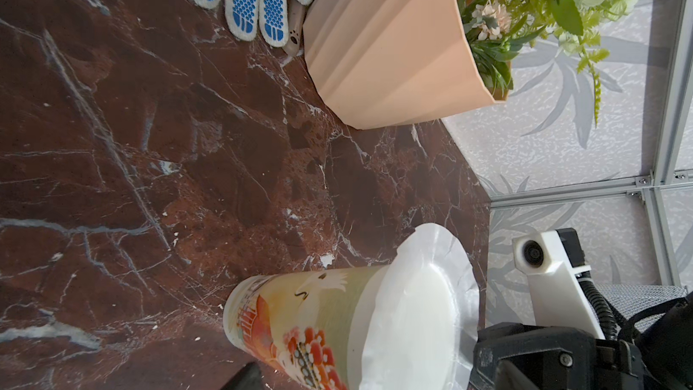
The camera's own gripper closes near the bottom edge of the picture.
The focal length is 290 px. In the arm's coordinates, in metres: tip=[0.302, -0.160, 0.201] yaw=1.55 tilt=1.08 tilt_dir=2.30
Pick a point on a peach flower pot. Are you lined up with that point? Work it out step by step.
Peach flower pot: at (390, 60)
Going straight down, the gripper lands at: (165, 319)
Gap right in the picture ~ 0.112 m
Gap up in the picture ~ 0.205 m
Picture right, in the arm's axes = (cos(yaw), sin(yaw)) = (cos(1.55), sin(1.55)) = (0.021, 1.000)
Picture up, in the arm's axes = (-sin(yaw), cos(yaw)) = (-1.000, 0.021)
Move = gap right * picture right + gap up * picture up = 0.112 * (0.021, 1.000) + 0.205 * (-1.000, 0.021) = (-0.203, 0.116) m
Target = tip + move = (0.302, -0.160) + (-0.203, 0.116) = (0.099, -0.044) m
Distance to move = sqrt((-0.203)**2 + 0.116**2) = 0.234 m
Lined up (within 0.02 m)? 0.234 >= 0.02, so no
